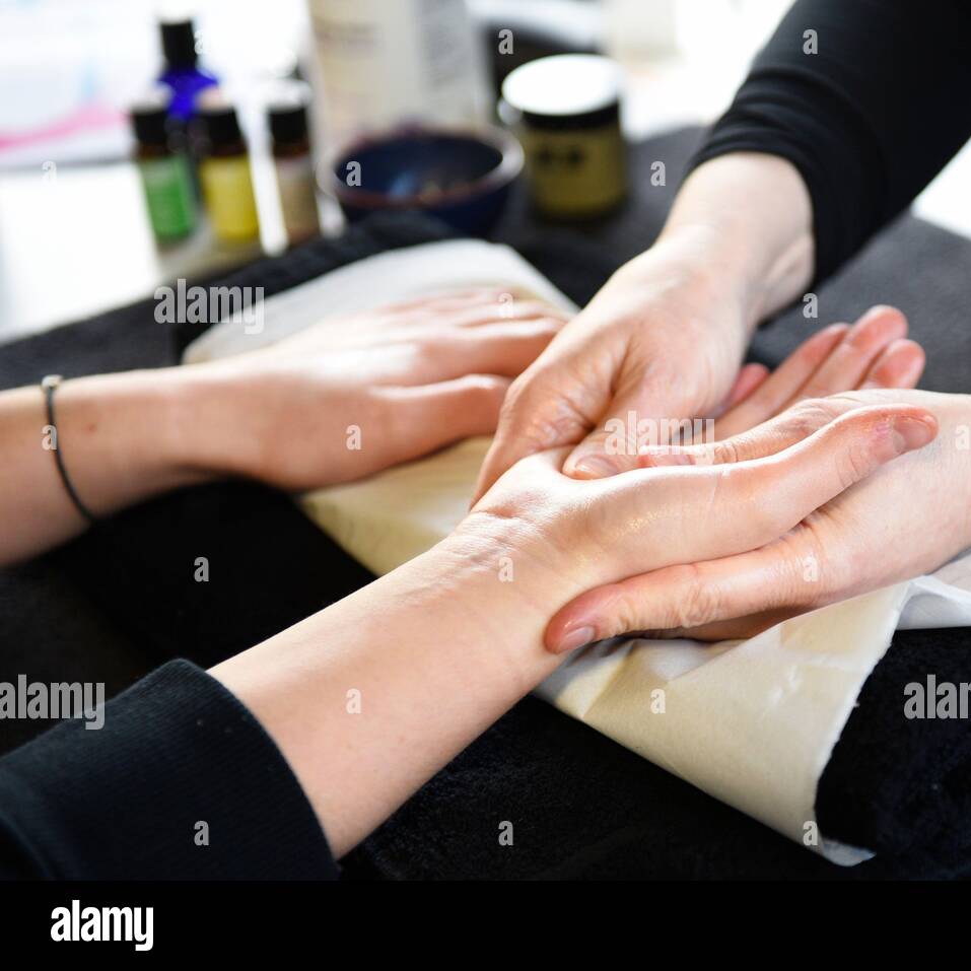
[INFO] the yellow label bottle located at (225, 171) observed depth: 40.1 inches
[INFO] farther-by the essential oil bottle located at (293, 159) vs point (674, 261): 8.8 inches
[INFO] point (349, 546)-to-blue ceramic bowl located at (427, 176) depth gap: 10.5 inches
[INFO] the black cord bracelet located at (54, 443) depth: 30.3 inches
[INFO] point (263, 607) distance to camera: 28.7 inches
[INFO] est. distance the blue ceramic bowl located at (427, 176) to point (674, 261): 11.0 inches
